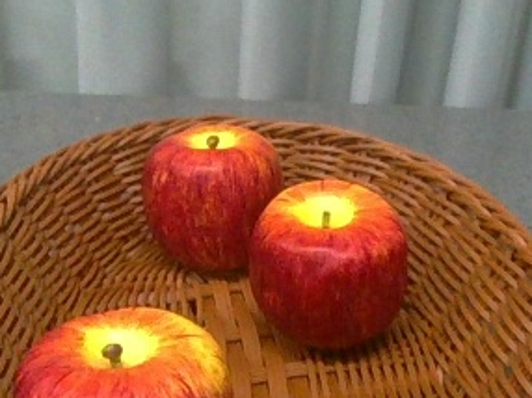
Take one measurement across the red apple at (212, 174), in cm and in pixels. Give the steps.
Physical span ≈ 7.2 cm
Edges: (174, 258), (235, 126)
Apparent span = sqrt((235 - 174)^2 + (258 - 126)^2) = 145 px
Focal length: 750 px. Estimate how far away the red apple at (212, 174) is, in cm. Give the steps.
Distance from the camera = focal length * physical span / apparent span = 750 * 7.2 / 145 = 37.2 cm
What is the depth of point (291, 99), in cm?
68.8
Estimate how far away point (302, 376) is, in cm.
31.9
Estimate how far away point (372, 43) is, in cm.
64.3
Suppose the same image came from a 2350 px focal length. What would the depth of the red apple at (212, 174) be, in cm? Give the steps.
Distance from the camera = focal length * physical span / apparent span = 2350 * 7.2 / 145 = 116.7 cm
